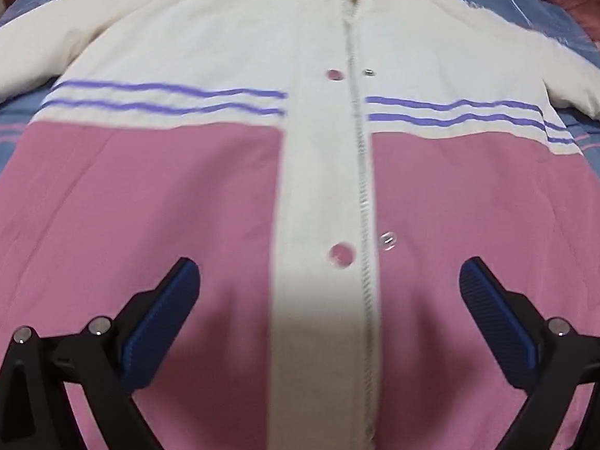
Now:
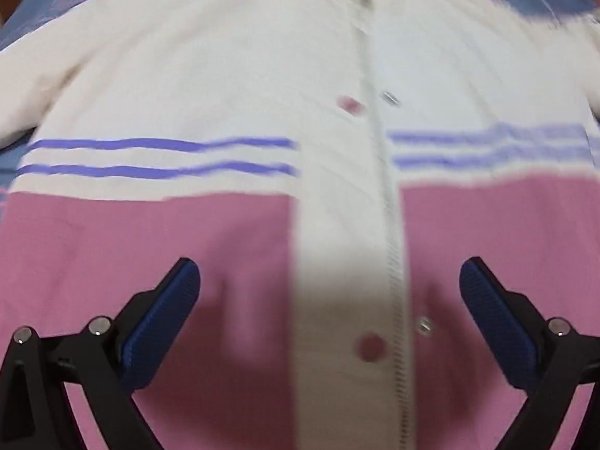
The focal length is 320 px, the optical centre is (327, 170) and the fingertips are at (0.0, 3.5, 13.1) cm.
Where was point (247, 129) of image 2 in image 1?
[248, 83]
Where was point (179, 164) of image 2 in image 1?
[189, 104]
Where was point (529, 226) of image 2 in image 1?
[482, 173]
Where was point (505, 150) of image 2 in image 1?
[464, 117]
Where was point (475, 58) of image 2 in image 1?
[446, 48]
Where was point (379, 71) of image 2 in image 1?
[362, 52]
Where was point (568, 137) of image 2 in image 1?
[524, 112]
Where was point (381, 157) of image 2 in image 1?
[358, 115]
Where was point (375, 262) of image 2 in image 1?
[347, 185]
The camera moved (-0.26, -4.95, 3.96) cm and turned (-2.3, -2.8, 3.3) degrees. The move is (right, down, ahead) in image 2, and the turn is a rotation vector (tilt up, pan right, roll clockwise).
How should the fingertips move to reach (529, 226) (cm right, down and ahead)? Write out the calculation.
Match in image 1: (482, 173)
Lens distortion: too large to triangulate
Depth ≈ 18.0 cm
Right of the camera ≈ 13.5 cm
Down from the camera ≈ 3.8 cm
Offset = (right, down, depth) − fingertips = (13.5, 3.8, 18.0) − (0.0, 3.5, 13.1) = (13.5, 0.3, 4.9) cm
Between the fingers? no
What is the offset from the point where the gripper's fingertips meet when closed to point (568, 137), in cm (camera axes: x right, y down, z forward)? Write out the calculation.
Match in image 1: (524, 112)
Lens distortion: too large to triangulate
Depth ≈ 22.4 cm
Right of the camera ≈ 21.4 cm
Down from the camera ≈ -3.0 cm
Offset = (right, down, depth) − fingertips = (21.4, -3.0, 22.4) − (0.0, 3.5, 13.1) = (21.4, -6.5, 9.3) cm
Between the fingers? no
